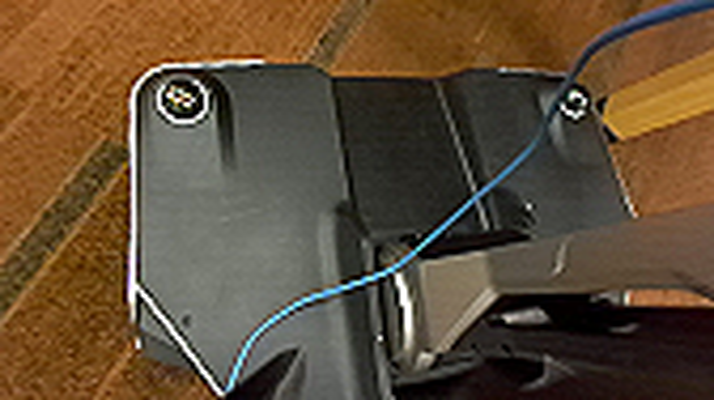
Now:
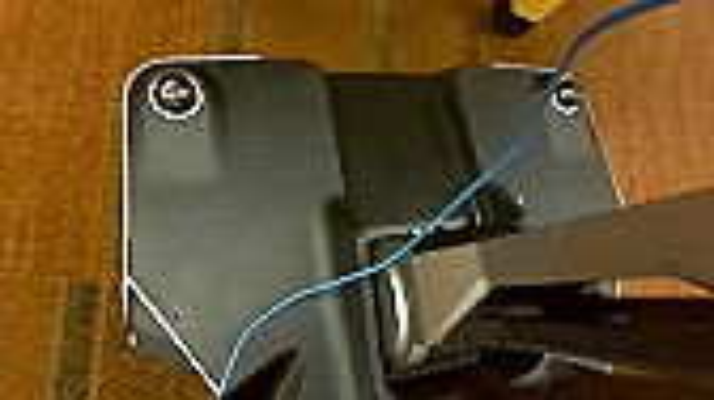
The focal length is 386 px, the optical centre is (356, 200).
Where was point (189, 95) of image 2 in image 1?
moved
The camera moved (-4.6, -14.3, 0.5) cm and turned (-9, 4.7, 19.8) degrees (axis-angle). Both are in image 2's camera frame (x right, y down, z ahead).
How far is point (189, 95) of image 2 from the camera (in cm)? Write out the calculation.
Match in image 1: it moved, so can't triangulate
Depth by eye ≈ 41.9 cm
